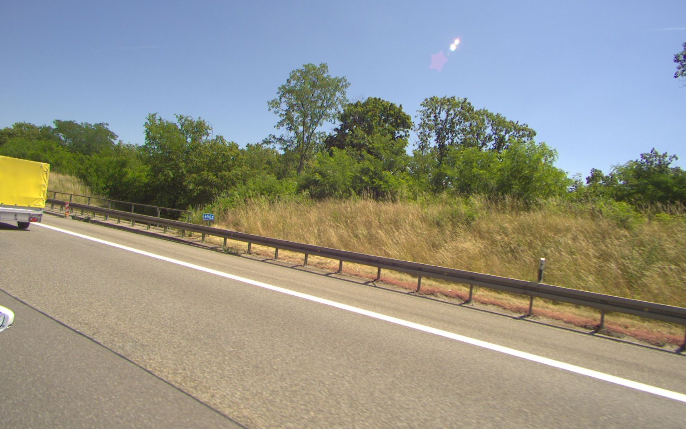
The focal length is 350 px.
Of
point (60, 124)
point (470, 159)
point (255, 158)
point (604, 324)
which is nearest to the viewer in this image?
point (604, 324)

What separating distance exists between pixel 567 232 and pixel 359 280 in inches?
281

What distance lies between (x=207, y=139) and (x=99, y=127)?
95.6ft

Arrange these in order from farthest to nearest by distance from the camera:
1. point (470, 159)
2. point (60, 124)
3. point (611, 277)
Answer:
point (60, 124), point (470, 159), point (611, 277)

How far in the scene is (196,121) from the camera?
36092 millimetres

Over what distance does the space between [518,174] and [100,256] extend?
15.3 m

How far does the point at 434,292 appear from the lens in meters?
9.22

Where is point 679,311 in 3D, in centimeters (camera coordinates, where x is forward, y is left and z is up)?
(670, -637, -159)

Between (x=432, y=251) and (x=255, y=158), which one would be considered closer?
(x=432, y=251)

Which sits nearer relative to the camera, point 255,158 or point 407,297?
point 407,297

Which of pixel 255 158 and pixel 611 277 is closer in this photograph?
pixel 611 277

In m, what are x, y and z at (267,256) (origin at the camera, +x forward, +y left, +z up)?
(12.75, 2.78, -1.13)

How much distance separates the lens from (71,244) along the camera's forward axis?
1013 cm

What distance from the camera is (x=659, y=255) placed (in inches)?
393

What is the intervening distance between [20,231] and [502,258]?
1559 cm

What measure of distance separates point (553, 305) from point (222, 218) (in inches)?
597

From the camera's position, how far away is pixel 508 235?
12124 millimetres

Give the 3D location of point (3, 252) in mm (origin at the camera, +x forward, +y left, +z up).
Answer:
(7740, 7493, -599)

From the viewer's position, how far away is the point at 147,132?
34608 millimetres

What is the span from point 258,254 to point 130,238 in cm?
520

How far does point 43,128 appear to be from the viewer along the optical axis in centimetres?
6147

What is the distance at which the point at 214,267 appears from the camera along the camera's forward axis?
371 inches

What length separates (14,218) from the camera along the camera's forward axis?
10.5 m
